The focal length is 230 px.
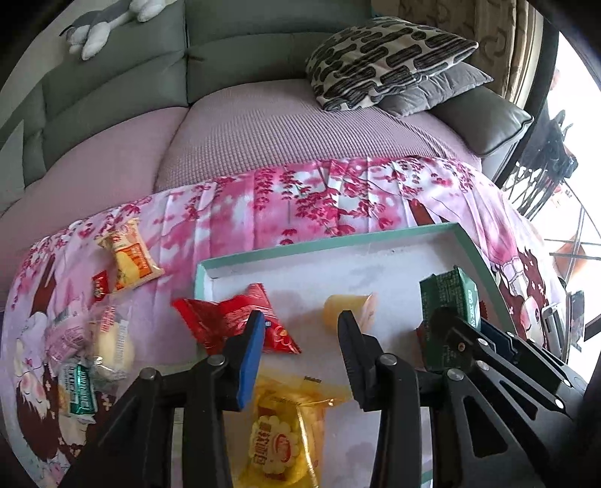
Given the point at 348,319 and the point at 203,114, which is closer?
the point at 348,319

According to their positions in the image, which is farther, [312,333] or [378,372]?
[312,333]

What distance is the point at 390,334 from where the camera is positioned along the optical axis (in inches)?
7.28

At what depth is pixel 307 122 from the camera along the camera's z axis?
379 mm

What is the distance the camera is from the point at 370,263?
224mm

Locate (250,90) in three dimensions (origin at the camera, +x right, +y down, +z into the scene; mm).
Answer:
(-144, -493, 534)

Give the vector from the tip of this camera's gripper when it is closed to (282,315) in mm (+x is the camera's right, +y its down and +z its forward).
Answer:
(-15, 15, 64)

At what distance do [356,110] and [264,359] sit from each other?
49.3cm

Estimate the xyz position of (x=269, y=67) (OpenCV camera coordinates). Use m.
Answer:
(-0.103, -0.646, 0.579)

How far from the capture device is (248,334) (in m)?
0.09

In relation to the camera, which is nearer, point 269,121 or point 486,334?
point 486,334

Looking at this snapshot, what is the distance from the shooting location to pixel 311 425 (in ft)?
0.38

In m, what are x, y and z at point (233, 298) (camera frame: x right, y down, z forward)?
(-0.044, 0.027, 0.148)

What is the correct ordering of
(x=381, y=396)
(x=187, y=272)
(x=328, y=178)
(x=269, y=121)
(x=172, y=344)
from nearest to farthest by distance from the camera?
(x=381, y=396) → (x=172, y=344) → (x=187, y=272) → (x=328, y=178) → (x=269, y=121)

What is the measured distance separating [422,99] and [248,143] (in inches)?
16.74

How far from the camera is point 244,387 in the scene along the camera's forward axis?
68 millimetres

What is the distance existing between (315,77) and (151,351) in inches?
23.61

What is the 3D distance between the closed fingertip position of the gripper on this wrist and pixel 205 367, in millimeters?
69

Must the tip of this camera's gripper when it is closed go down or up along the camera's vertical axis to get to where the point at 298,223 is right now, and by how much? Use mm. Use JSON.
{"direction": "up", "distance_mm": 73}

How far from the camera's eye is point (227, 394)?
0.205 feet

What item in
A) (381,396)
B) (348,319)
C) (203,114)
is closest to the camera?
(381,396)

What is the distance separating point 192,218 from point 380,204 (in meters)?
0.23

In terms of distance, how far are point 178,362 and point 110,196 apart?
0.36 metres

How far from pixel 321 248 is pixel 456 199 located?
253 mm

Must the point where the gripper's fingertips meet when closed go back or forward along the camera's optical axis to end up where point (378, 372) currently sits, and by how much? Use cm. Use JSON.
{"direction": "back", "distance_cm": 5.7}

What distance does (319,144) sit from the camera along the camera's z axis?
1.156 ft

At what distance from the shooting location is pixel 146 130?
47.2 centimetres
